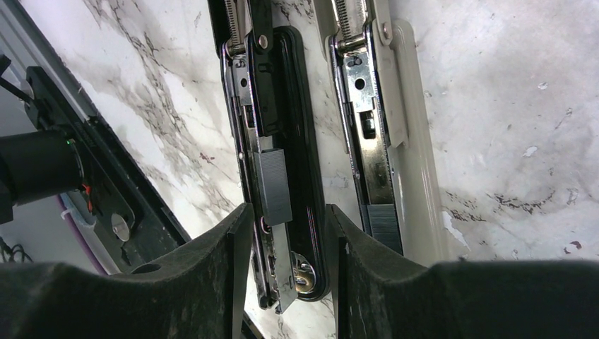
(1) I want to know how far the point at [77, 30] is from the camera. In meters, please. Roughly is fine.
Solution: 0.26 m
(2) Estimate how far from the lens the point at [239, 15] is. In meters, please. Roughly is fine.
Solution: 0.14 m
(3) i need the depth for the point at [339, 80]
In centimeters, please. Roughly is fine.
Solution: 12 cm
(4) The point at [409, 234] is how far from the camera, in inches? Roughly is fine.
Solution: 6 in
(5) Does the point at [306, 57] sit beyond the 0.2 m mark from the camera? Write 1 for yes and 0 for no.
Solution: 0
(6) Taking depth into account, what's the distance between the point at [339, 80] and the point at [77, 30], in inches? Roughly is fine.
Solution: 10 in
